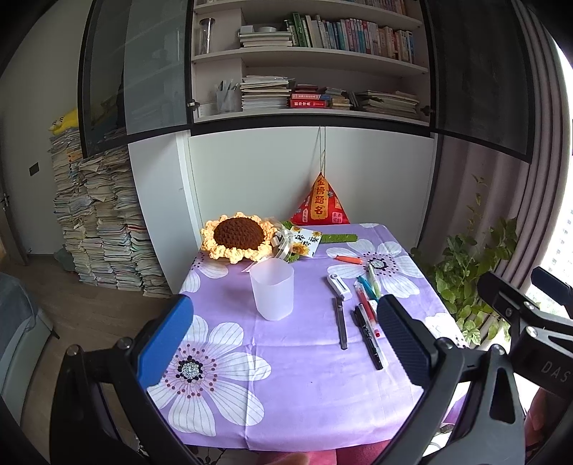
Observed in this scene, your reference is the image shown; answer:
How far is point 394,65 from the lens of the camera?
65.3cm

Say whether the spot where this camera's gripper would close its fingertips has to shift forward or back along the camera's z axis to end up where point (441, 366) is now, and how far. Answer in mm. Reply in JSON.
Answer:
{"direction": "back", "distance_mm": 78}

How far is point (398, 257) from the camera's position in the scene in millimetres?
543

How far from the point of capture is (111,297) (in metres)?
1.04

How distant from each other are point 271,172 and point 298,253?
40.7cm

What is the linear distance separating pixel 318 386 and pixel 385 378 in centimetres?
10.8

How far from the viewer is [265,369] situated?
0.30 metres

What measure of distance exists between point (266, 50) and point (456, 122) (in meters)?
0.81

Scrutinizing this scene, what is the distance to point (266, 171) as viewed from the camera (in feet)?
2.67

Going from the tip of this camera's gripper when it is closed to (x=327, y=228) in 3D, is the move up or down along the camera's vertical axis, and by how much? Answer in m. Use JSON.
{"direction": "up", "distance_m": 0.053}

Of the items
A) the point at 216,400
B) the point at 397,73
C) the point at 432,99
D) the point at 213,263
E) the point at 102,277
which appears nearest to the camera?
the point at 216,400

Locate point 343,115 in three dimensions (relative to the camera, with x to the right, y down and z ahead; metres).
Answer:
(0.212, -0.454, 0.737)

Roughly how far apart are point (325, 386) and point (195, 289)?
0.34 metres

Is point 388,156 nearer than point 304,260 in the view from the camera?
No

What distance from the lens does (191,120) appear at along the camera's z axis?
0.69m

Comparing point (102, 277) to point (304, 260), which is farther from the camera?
point (102, 277)

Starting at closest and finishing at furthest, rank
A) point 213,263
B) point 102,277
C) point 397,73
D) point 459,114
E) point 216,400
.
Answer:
1. point 216,400
2. point 213,263
3. point 459,114
4. point 397,73
5. point 102,277

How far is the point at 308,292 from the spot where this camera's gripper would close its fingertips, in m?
0.34

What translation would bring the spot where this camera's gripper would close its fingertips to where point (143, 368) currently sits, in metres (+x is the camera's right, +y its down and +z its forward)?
(-0.053, 0.015, -0.074)

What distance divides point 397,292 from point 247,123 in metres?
0.73

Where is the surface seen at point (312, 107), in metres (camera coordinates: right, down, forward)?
(0.090, -0.470, 0.719)

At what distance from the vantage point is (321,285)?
471 millimetres

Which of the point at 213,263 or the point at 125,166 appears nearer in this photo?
the point at 213,263

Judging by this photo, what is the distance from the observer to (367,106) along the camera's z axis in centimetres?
81.4

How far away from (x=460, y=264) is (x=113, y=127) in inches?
56.67

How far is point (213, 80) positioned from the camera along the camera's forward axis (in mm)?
688

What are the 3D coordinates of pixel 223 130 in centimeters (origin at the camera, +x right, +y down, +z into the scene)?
(-24.2, -39.1, 73.9)
